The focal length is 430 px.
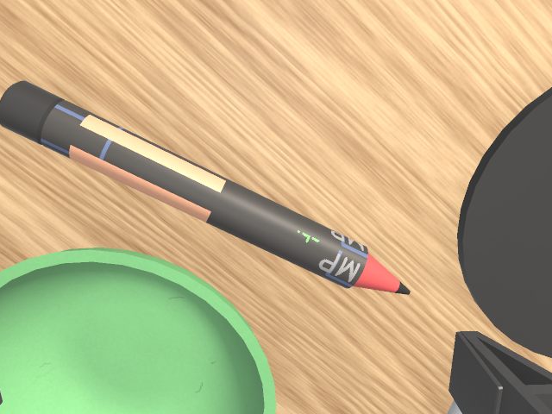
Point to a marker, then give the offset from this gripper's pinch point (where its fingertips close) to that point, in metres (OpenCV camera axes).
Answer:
[190, 188], offset (-0.009, -0.041, 0.005)

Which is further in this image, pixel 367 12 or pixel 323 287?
pixel 323 287

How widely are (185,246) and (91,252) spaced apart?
0.030 metres

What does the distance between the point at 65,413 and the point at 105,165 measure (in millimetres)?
83

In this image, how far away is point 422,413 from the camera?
0.462 feet

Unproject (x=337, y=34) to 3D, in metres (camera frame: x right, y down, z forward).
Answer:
(0.015, -0.041, 0.104)

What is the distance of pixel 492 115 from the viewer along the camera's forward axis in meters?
0.109

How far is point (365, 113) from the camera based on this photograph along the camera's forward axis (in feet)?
0.359

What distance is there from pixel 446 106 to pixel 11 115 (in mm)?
104

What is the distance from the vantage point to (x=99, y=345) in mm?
129

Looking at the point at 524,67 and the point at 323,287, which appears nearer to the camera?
the point at 524,67

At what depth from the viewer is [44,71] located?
0.352 ft

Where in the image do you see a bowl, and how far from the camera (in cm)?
[114,338], 12.9 cm

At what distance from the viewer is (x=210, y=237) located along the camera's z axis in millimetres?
122

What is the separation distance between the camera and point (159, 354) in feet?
0.427

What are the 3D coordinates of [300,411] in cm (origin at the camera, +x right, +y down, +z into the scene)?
(0.8, 6.7, 14.1)

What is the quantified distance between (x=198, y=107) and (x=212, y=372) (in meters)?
0.078

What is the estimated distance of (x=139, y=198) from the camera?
11.8 centimetres
